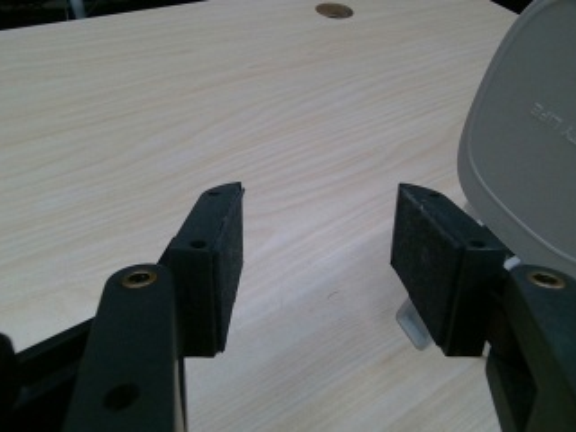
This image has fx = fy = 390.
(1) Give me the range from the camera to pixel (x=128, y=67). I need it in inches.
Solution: 14.5 inches.
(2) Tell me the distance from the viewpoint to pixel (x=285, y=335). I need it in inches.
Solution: 8.3 inches.
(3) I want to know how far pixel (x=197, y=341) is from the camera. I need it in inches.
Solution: 3.3 inches.
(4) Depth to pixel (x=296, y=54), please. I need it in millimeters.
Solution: 412 millimeters.
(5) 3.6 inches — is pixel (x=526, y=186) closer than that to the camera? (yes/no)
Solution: No.
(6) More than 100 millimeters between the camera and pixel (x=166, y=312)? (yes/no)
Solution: No.
